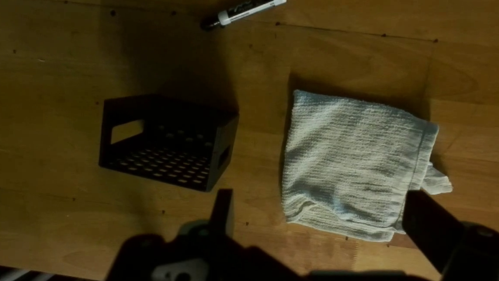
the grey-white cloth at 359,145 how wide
roughly 24.1 cm
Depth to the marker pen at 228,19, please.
roughly 43.0 cm
